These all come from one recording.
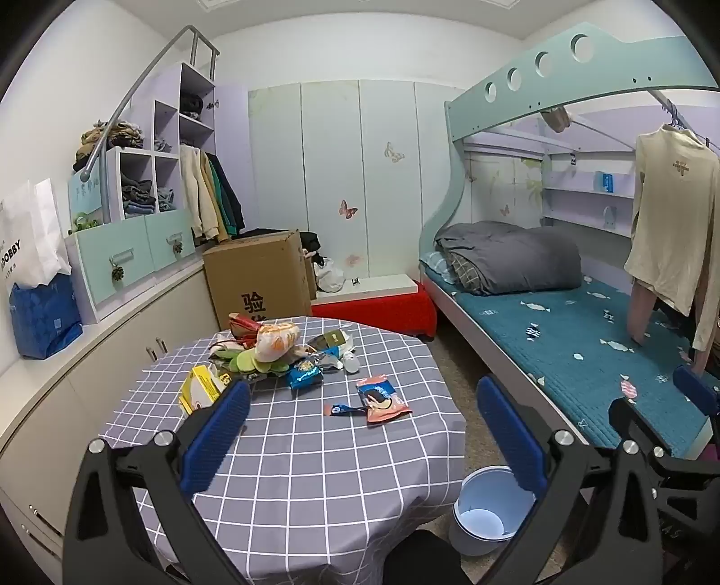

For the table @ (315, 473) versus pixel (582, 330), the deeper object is pixel (582, 330).
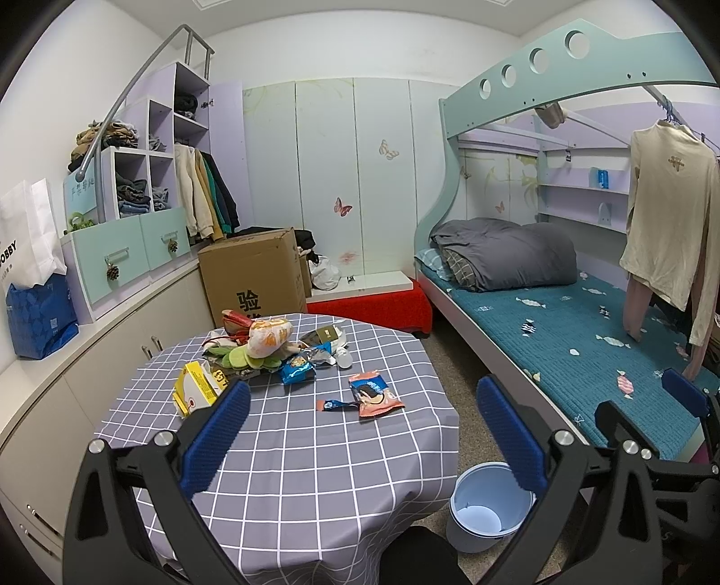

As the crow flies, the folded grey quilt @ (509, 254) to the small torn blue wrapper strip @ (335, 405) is 1.360 m.
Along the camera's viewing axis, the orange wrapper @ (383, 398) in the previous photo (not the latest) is 0.363 m out.
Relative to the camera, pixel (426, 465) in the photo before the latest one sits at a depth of 0.261 m.
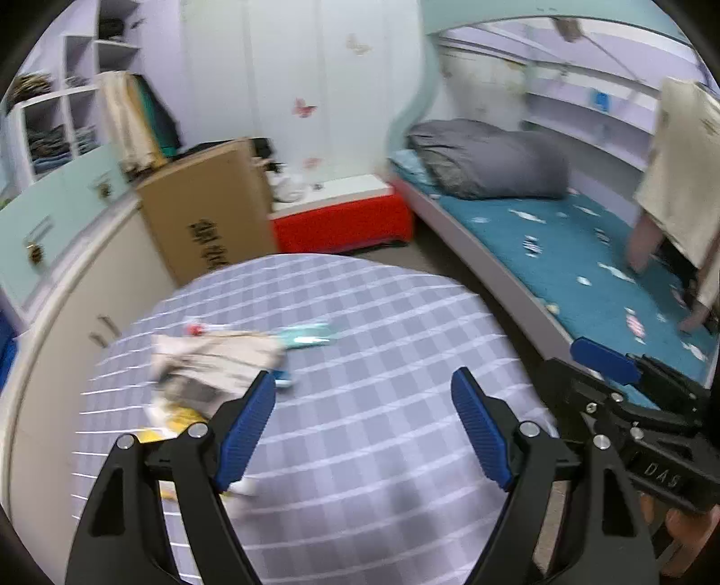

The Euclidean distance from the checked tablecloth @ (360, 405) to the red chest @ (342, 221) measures 1.315 m.
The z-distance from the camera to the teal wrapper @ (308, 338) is 0.300 m.
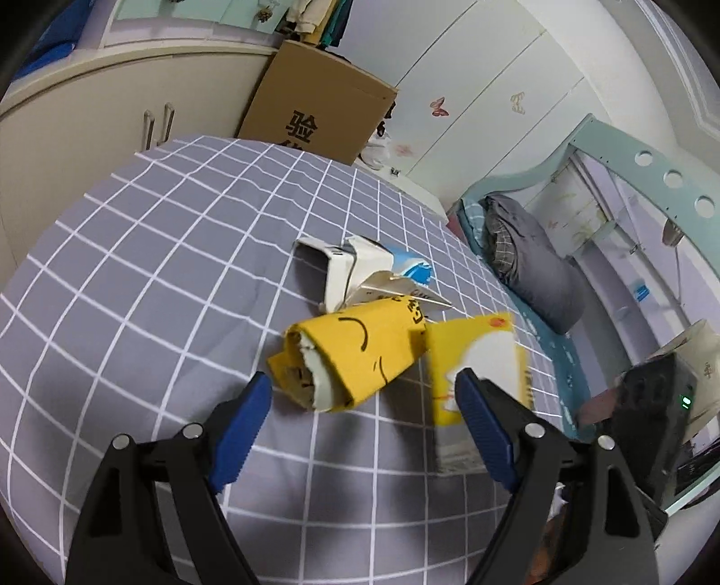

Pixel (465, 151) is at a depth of 1.442 m.
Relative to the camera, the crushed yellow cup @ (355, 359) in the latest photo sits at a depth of 0.122 m.
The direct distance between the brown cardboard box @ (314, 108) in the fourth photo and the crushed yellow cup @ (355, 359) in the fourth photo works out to 0.932 m.
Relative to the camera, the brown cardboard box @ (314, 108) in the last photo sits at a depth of 0.751 m.
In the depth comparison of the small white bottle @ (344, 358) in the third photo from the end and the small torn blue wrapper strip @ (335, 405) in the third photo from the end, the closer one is the small torn blue wrapper strip.
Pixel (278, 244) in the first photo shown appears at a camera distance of 1.149 m.
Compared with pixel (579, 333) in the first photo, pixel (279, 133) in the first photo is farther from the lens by 0.655 m.
